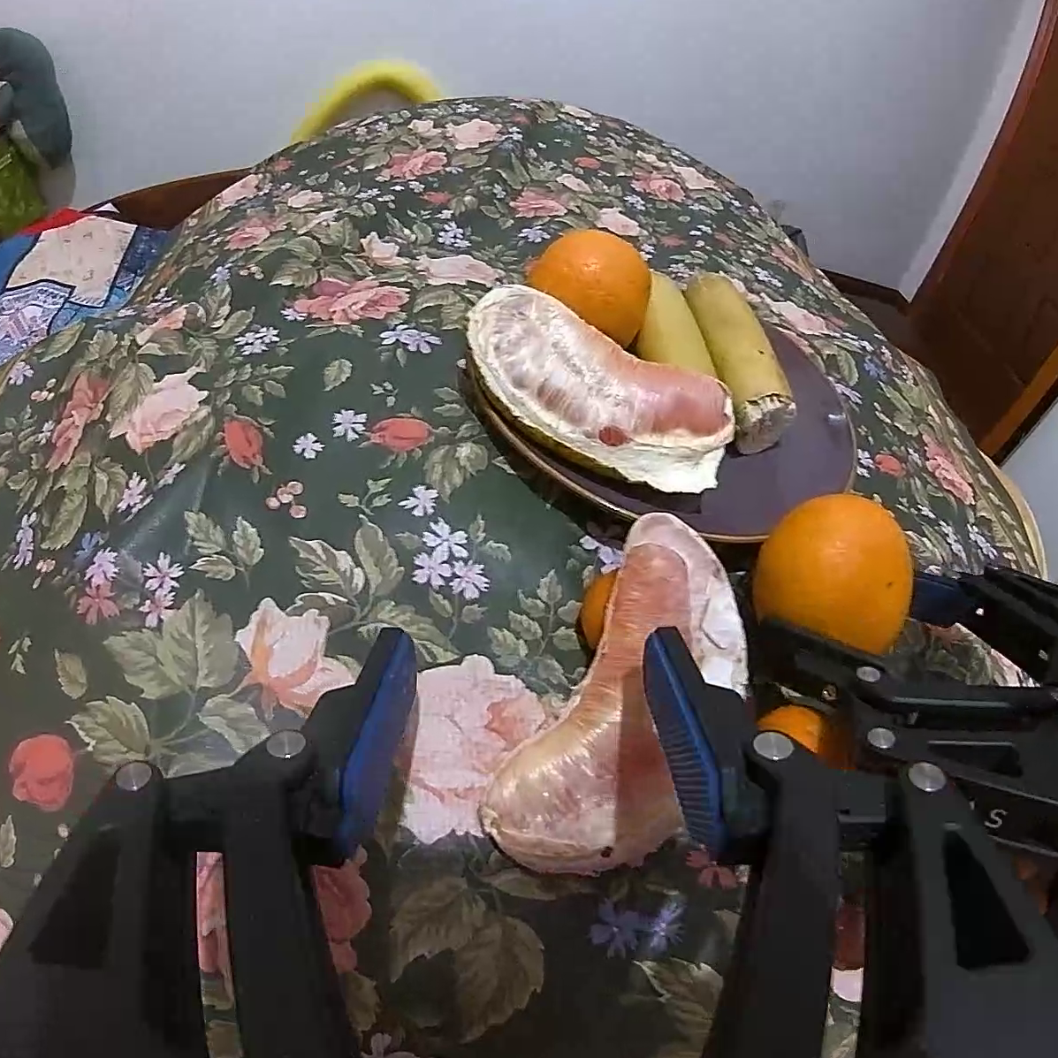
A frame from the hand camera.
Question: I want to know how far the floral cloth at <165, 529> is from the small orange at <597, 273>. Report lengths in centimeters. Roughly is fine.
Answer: about 19 centimeters

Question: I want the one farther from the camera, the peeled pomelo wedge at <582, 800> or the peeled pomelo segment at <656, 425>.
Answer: the peeled pomelo segment

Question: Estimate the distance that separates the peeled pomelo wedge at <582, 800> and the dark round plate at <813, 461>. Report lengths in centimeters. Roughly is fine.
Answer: about 19 centimeters

